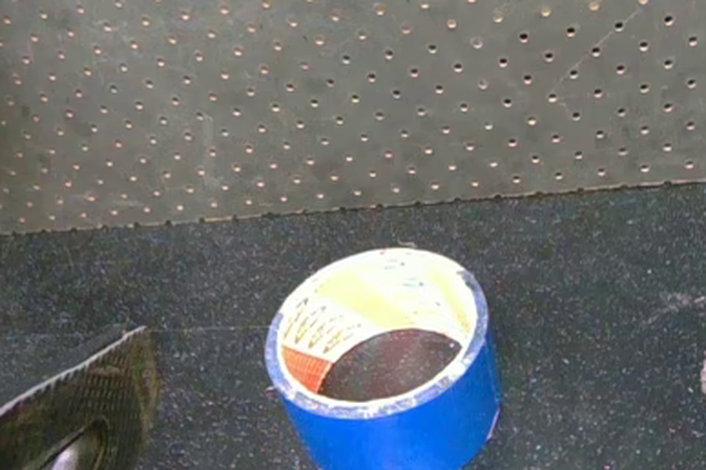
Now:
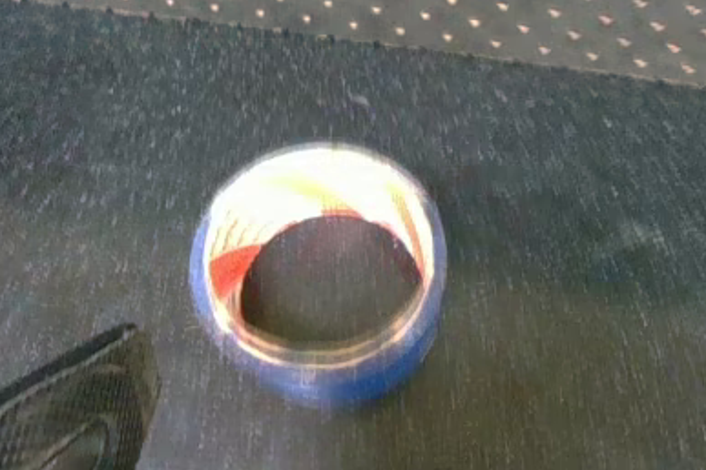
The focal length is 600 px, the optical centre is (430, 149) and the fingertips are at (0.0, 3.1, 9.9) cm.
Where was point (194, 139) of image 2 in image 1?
[270, 295]
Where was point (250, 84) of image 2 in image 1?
[315, 249]
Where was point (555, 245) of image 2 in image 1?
[601, 320]
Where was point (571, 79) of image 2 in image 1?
[589, 196]
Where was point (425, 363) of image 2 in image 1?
[495, 439]
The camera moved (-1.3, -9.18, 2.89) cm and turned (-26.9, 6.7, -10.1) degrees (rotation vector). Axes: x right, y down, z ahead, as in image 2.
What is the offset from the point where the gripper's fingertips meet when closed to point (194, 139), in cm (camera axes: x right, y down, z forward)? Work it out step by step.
Same point in image 1: (270, 295)
Lens distortion: small
Corrected for the turn = (270, 295) rotated by (26.9, -6.7, 10.1) degrees = (191, -30)
Parallax in y = -30 - 139 = -169 px
Pixels from centre = -30 - 149 = -179 px
Depth = (focal length * move down - pixels from centre * move ahead) / parallax = (600 * (-9.18) - (-179) * 2.89) / (-169) = (-5508 - (-517.31)) / (-169) = -4990.69 / (-169) = 29.5 cm
Right of the camera = (x - centre x) * depth / focal length = (194 - 430) * 29.5 / 600 = -11.6 cm
Down from the camera = (y - centre y) * depth / focal length = (139 - 149) * 29.5 / 600 = -0.5 cm
From the fingertips = (right, down, depth) - fingertips = (-11.6, -0.5, 29.5) - (0.0, 3.1, 9.9) = (-11.6, -3.6, 19.6) cm
Between the fingers? no
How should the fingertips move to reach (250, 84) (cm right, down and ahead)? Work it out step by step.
Same point in image 1: (315, 249)
Lens distortion: small
Corrected for the turn = (315, 249) rotated by (26.9, -6.7, 10.1) degrees = (242, -71)
Parallax in y = -71 - 84 = -155 px
Pixels from centre = -71 - 149 = -220 px
Depth = (focal length * move down - pixels from centre * move ahead) / parallax = (600 * (-9.18) - (-220) * 2.89) / (-155) = (-5508 - (-635.8)) / (-155) = -4872.2 / (-155) = 31.4 cm
Right of the camera = (x - centre x) * depth / focal length = (250 - 430) * 31.4 / 600 = -9.4 cm
Down from the camera = (y - centre y) * depth / focal length = (84 - 149) * 31.4 / 600 = -3.4 cm
From the fingertips = (right, down, depth) - fingertips = (-9.4, -3.4, 31.4) - (0.0, 3.1, 9.9) = (-9.4, -6.5, 21.5) cm
Between the fingers? no
